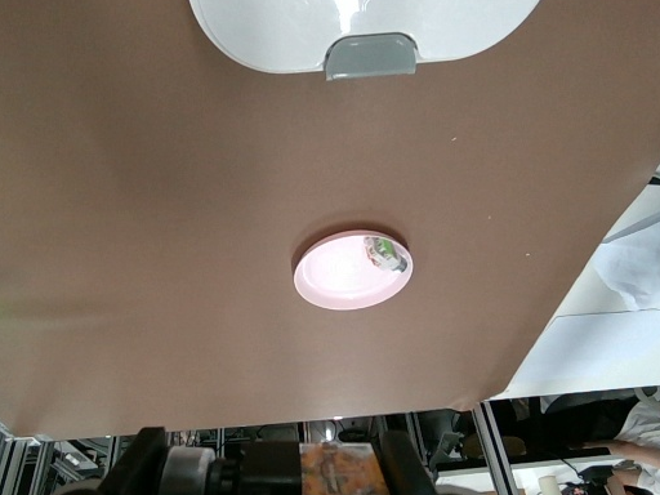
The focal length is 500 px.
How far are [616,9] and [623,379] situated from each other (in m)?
1.04

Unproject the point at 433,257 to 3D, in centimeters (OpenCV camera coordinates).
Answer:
(16.1, 1.6, 79.1)

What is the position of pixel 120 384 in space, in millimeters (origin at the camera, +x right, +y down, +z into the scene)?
(-432, 282, 991)

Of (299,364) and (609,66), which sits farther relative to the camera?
(299,364)

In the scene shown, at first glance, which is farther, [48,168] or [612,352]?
[612,352]

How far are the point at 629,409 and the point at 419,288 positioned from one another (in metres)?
1.67

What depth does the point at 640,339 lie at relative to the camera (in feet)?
3.63

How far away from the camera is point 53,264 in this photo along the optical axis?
2.296 ft

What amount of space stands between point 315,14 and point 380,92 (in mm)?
233

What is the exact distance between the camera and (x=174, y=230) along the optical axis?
678 millimetres

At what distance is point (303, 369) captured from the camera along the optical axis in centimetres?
102.9

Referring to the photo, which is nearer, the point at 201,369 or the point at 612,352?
the point at 201,369

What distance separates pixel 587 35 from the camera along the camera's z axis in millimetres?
538

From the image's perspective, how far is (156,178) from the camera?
607 millimetres

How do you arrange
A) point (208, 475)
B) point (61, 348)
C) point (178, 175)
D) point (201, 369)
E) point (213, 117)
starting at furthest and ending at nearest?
1. point (201, 369)
2. point (61, 348)
3. point (178, 175)
4. point (213, 117)
5. point (208, 475)

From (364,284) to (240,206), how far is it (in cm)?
25.3

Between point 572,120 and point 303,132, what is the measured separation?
0.32 m

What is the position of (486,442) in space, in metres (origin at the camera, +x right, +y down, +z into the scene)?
(0.378, 0.473, 1.197)

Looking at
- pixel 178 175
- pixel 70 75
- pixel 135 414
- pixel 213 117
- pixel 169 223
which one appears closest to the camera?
pixel 70 75

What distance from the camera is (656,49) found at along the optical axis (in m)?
0.56

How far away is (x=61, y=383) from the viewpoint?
963 mm

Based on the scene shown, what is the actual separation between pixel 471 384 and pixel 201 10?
1.06 meters

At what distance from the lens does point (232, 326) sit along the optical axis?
875 mm
